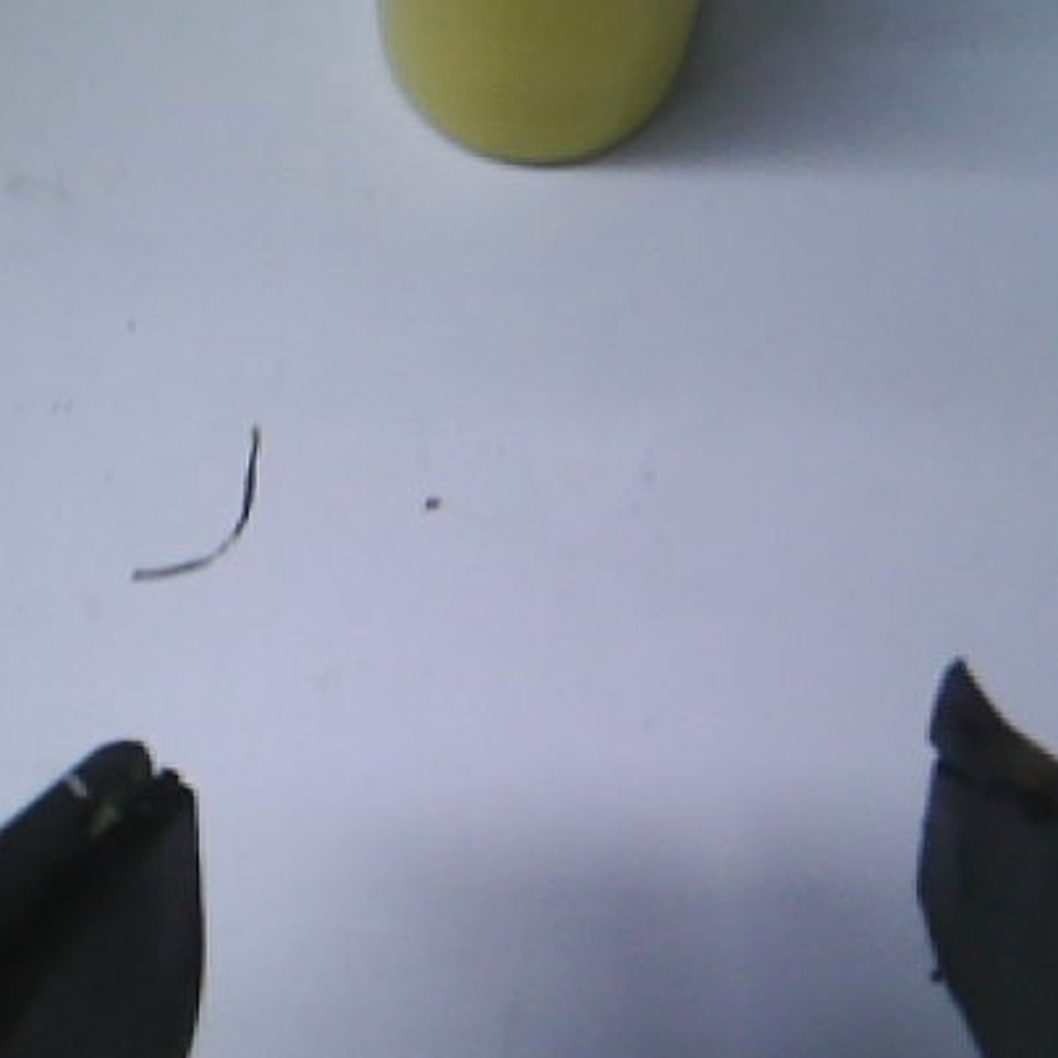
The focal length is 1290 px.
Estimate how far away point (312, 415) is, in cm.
25.0
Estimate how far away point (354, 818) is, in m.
0.229
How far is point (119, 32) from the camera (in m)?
0.271
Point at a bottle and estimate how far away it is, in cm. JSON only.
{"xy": [538, 6], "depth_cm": 21.3}
